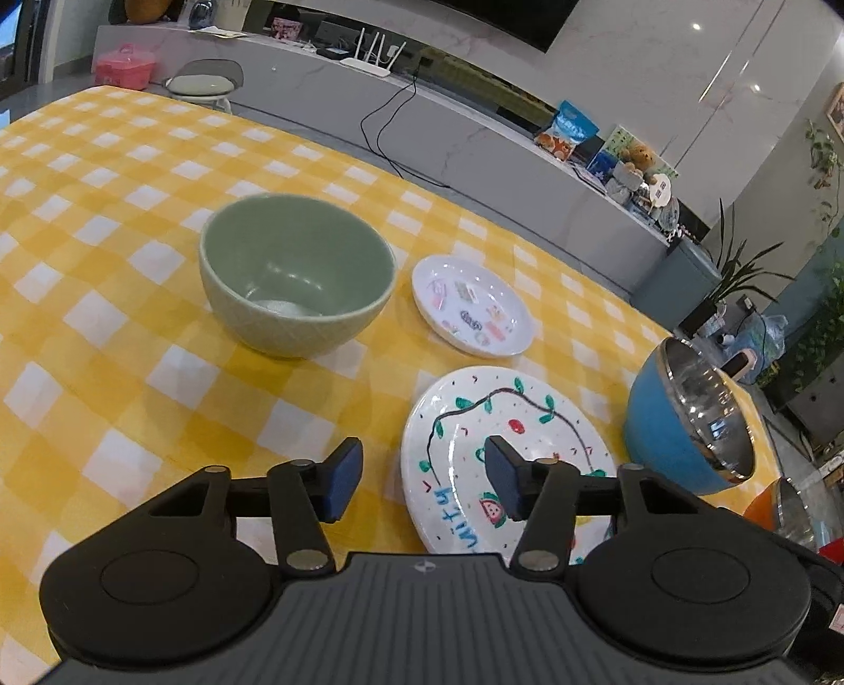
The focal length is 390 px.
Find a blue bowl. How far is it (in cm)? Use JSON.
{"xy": [680, 427], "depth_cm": 19.1}
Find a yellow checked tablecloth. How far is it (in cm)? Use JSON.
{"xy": [105, 263], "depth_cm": 16.6}
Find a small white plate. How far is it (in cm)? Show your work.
Pixel: (472, 305)
Edges: (417, 264), (523, 351)
Apparent size = sqrt((523 - 417)^2 + (351 - 264)^2) = 137 px
True size ≈ 9.2 cm
Distance = focal length * true size / apparent size = 390 * 9.2 / 137 = 26.2 cm
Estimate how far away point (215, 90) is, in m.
0.899
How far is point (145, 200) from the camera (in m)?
0.208
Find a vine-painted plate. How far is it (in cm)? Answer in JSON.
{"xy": [462, 439], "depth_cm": 19.2}
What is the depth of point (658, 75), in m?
1.080
